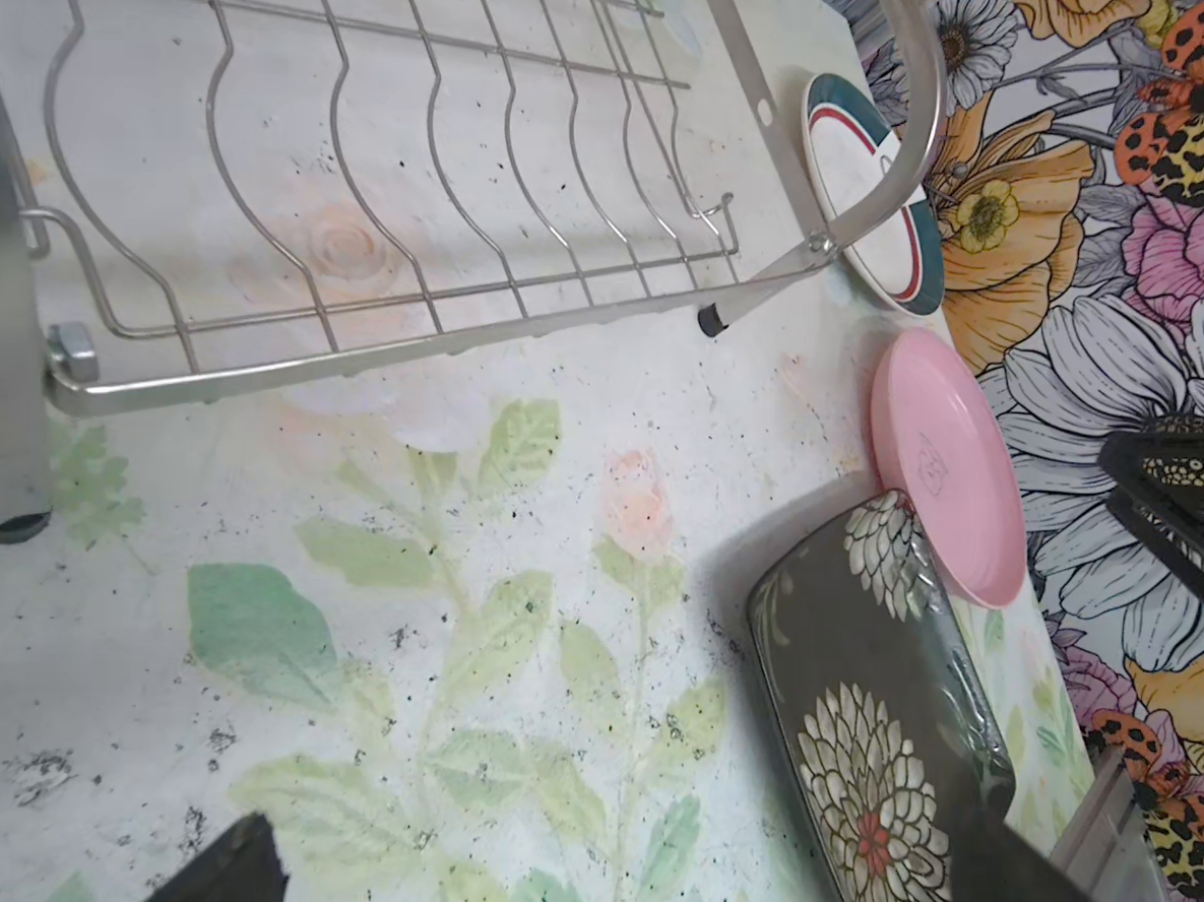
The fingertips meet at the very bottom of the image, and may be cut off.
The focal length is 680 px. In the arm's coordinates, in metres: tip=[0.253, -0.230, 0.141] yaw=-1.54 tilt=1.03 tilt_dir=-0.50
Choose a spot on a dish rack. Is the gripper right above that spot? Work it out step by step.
Dish rack: pixel (376, 93)
Going straight down, the gripper lands at: (312, 802)
Offset right in the picture ≈ -0.013 m, ignoring height (the point only appears right of the landing spot because of the viewpoint)
Offset up in the picture ≈ 0.242 m
Picture right, in the arm's axes = (cos(yaw), sin(yaw)) = (cos(-1.54), sin(-1.54)) = (0.031, -1.000)
Picture up, in the arm's axes = (-sin(yaw), cos(yaw)) = (1.000, 0.031)
Move = offset right × picture right + offset up × picture up = -0.013 × (0.031, -1.000) + 0.242 × (1.000, 0.031) = (0.242, 0.021) m
Target = tip + move = (0.253, -0.230) + (0.242, 0.021) = (0.495, -0.209) m
Distance to move = √(0.242² + 0.021²) = 0.243 m
Lined up (within 0.02 m)? 0.243 ≥ 0.02, so no
